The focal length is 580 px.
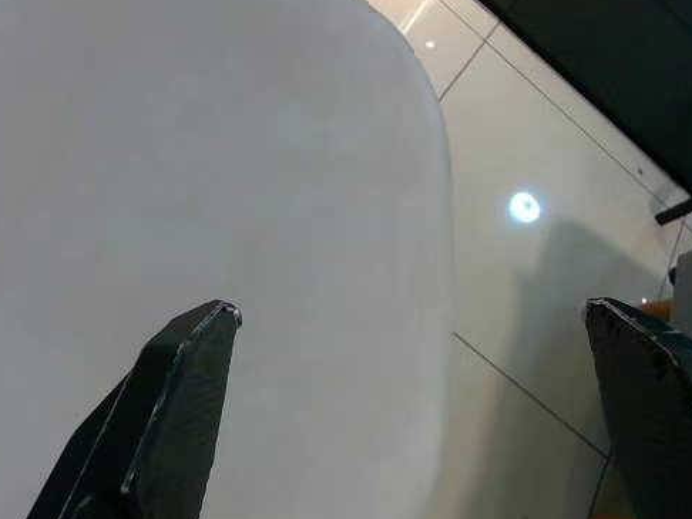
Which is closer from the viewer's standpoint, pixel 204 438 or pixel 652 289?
pixel 204 438

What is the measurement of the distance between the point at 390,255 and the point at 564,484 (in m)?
0.653

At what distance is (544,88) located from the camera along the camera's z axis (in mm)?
1243

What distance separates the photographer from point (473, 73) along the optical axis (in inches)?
46.18

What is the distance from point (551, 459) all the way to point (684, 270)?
373mm

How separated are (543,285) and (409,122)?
0.649m

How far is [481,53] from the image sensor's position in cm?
120.8

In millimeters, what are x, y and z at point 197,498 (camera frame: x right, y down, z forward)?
(-23, 37, 90)

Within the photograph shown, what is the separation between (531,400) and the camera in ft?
2.993

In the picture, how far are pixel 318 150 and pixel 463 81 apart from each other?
81.8cm

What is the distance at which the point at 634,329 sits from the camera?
0.092 metres

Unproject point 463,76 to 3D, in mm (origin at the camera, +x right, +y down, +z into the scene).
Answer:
(238, -372, 1156)

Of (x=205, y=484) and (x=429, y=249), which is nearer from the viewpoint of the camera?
(x=205, y=484)

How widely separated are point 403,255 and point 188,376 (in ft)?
1.135

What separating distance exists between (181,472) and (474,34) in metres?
1.285

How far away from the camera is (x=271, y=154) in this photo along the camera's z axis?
407mm

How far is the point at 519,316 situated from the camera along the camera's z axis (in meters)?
0.966

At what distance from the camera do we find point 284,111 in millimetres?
417

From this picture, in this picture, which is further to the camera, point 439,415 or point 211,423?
point 439,415

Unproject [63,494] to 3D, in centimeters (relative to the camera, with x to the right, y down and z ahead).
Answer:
(-3.3, 2.7, 6.8)

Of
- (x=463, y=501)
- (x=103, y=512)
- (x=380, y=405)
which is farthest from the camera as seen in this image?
(x=463, y=501)

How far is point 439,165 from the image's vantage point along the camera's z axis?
45.9cm

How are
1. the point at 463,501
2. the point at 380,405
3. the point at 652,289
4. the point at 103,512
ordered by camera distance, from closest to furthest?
the point at 103,512
the point at 380,405
the point at 463,501
the point at 652,289
